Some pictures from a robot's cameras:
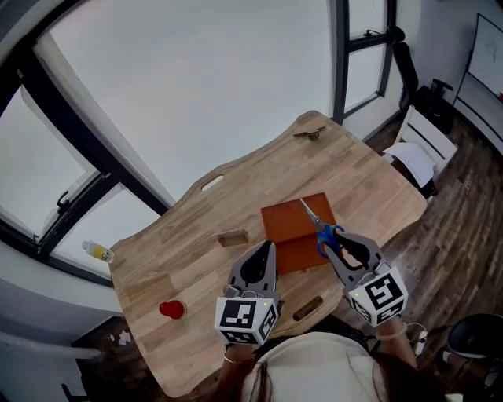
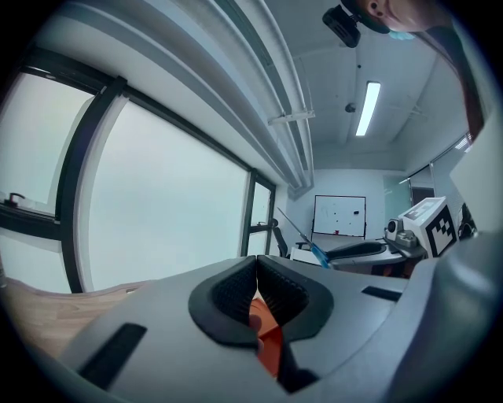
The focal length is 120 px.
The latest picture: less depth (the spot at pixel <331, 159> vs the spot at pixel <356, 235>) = the spot at pixel <356, 235>
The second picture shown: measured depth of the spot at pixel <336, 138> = 244 centimeters
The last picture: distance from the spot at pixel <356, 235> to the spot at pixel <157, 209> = 324 centimeters
